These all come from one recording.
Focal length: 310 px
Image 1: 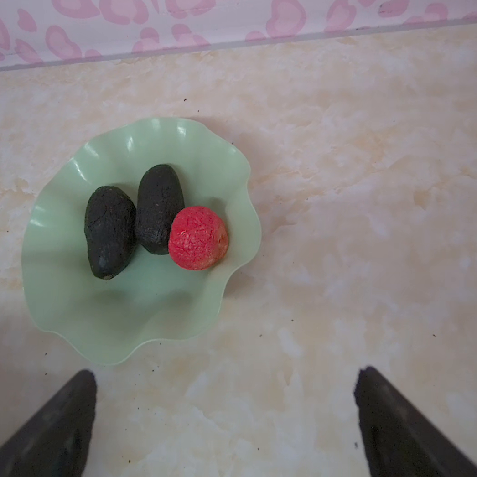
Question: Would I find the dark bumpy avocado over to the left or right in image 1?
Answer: Left.

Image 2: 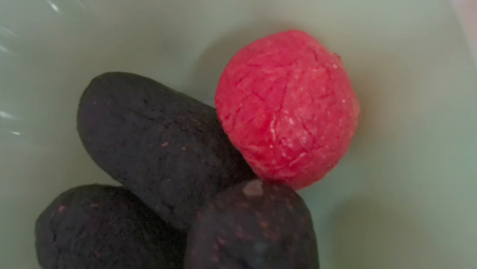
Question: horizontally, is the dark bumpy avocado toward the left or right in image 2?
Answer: Left.

